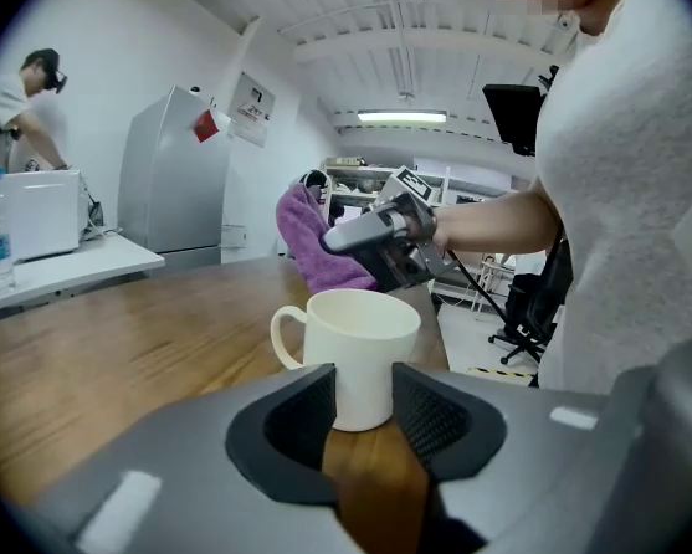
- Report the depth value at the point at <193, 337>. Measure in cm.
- About 20.0 cm.
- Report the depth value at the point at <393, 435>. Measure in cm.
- About 12.2 cm.
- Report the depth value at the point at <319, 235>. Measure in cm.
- About 18.4 cm.
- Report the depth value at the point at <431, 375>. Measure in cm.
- About 8.4 cm.
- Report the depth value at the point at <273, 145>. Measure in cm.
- About 173.9 cm.
